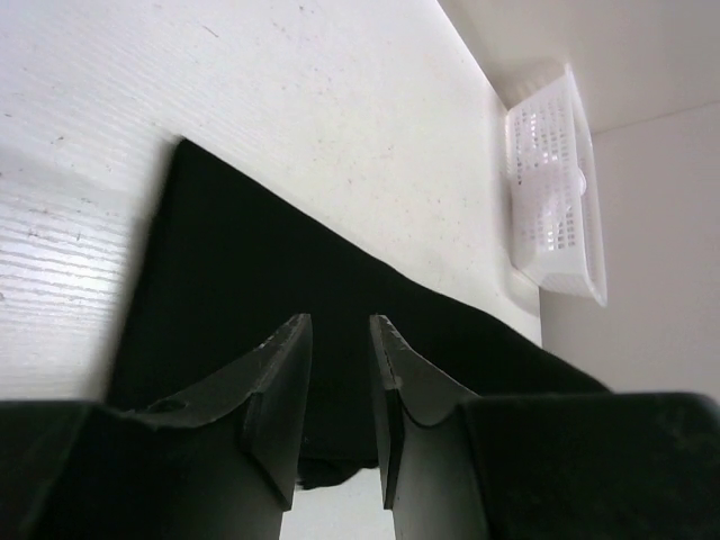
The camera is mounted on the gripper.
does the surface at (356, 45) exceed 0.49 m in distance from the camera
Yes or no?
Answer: no
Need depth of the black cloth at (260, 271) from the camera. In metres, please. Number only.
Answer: 0.25
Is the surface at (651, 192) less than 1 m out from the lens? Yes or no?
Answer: yes
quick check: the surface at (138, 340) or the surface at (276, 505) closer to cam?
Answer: surface at (276, 505)
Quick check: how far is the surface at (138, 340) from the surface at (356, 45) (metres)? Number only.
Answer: 0.30
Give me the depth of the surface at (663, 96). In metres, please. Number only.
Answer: 0.72
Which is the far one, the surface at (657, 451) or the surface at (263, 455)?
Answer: surface at (263, 455)
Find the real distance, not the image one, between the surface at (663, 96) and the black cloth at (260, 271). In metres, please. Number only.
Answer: 0.80
